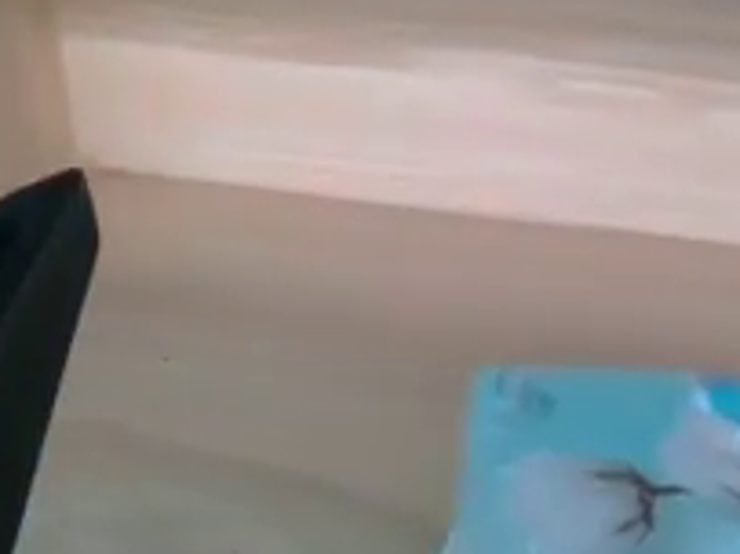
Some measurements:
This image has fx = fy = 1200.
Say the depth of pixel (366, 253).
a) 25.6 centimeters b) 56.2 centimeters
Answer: b
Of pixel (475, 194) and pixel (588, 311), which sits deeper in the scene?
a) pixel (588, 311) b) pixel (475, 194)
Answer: b
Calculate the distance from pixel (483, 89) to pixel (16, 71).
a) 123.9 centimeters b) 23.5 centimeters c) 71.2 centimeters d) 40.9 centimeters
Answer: b
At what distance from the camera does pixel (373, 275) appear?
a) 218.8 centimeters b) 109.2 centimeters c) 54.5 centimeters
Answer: c
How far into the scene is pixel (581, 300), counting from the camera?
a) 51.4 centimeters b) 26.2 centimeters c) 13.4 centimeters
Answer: a
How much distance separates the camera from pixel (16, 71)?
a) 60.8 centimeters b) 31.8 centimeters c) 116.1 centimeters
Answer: a
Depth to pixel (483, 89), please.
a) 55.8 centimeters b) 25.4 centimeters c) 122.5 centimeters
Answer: a
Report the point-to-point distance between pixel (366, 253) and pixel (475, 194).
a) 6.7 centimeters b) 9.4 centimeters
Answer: a
